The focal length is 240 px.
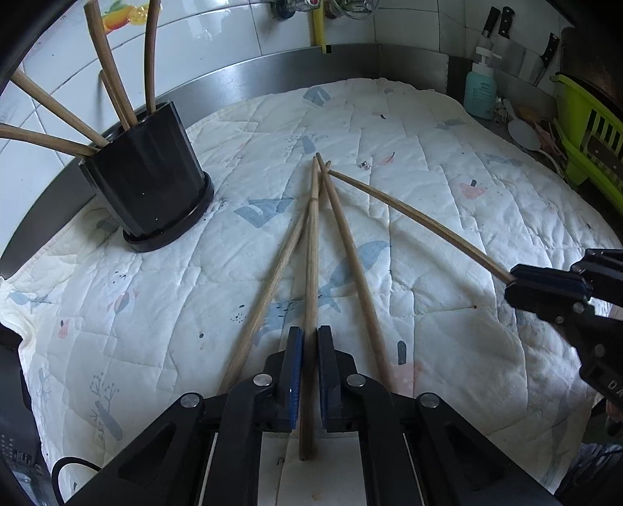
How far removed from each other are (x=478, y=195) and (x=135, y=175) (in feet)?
0.97

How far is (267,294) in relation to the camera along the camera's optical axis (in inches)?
5.75

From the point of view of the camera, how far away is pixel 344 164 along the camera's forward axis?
221mm

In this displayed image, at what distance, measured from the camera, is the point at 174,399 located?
4.44 inches

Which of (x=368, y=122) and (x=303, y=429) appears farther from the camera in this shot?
(x=368, y=122)

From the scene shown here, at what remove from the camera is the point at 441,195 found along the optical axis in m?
0.18

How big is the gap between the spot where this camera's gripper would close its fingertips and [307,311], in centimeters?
1.3

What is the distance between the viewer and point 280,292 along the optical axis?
14.8cm

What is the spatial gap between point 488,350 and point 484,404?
0.03 meters

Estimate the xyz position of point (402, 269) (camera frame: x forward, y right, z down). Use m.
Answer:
(0.145, 0.057, 0.000)

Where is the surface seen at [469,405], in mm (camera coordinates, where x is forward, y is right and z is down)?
(91, 84, 72)

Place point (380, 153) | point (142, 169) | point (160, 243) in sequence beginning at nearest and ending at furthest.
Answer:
point (142, 169)
point (160, 243)
point (380, 153)

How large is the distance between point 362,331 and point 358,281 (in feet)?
0.10

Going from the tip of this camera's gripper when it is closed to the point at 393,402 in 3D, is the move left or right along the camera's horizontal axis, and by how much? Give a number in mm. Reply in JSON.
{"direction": "right", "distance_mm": 26}

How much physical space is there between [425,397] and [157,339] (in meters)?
0.16

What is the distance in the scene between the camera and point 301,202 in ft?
0.64

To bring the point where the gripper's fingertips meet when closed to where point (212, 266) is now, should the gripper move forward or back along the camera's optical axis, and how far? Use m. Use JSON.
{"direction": "forward", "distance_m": 0.038}

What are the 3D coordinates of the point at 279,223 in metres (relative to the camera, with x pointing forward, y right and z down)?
(0.184, -0.025, -0.037)

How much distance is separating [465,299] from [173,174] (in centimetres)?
23.7

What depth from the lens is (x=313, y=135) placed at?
0.872 ft

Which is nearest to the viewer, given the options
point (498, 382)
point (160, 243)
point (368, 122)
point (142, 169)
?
point (498, 382)

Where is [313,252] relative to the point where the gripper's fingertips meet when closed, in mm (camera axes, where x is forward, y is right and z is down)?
(28, 1, -47)

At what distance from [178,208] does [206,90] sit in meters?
0.19

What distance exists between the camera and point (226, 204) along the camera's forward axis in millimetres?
209

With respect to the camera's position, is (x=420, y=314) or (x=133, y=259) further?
(x=133, y=259)

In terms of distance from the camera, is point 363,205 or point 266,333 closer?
point 266,333

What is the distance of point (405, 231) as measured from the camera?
16.2 cm
